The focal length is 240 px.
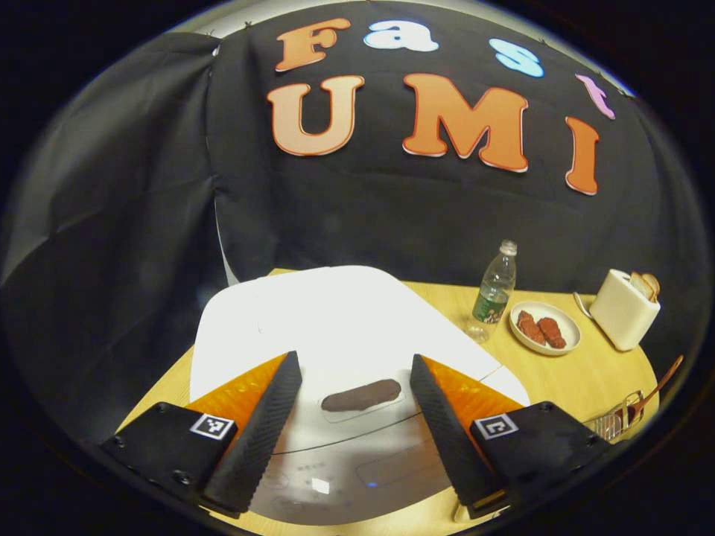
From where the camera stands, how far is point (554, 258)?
57.9 centimetres

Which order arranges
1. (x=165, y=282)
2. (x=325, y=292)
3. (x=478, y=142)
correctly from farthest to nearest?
(x=165, y=282), (x=478, y=142), (x=325, y=292)

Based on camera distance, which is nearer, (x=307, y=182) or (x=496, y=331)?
(x=496, y=331)

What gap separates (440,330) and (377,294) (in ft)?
0.278

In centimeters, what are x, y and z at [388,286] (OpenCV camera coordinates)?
(3.5, 2.4, 26.8)

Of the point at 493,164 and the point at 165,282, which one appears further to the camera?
the point at 165,282

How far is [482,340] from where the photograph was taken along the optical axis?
1.368 feet

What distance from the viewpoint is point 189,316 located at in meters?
0.685

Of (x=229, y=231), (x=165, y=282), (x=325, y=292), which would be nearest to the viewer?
(x=325, y=292)

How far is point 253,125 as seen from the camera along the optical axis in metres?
0.604

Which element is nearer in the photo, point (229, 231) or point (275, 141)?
point (275, 141)

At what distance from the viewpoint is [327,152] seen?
60.3 cm

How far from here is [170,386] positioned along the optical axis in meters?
0.269

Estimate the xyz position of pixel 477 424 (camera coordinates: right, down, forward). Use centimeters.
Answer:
(4.8, 6.9, 6.5)

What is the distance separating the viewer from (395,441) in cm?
10.0

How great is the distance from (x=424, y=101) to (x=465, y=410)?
2.302 ft

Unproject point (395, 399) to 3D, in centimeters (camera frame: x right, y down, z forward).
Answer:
(2.5, 9.7, 13.1)

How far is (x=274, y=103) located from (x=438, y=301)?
0.828 metres

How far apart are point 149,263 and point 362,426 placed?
75.6 centimetres

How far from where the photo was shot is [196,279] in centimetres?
72.4

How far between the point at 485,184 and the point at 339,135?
0.428 m

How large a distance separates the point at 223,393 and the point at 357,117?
2.293 feet

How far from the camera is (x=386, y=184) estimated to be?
61.4 cm
